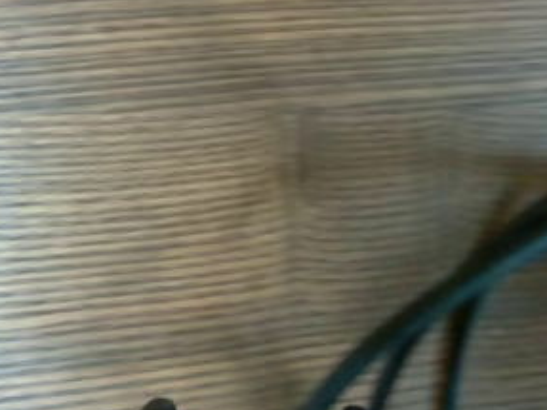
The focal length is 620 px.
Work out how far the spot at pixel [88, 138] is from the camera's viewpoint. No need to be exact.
Roughly 0.12 metres.
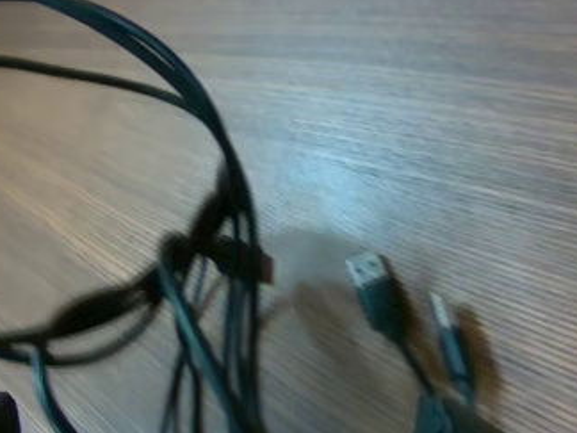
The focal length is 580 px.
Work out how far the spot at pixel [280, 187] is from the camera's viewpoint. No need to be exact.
Roughly 0.27 metres.
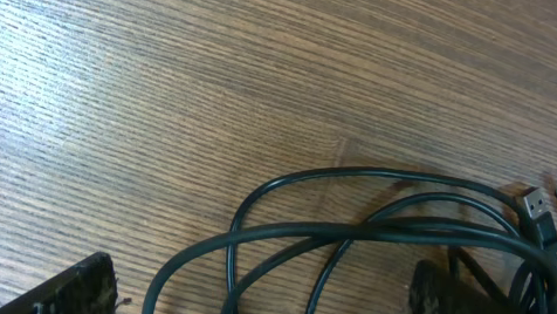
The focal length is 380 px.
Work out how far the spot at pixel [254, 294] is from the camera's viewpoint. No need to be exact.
Roughly 0.16 metres.
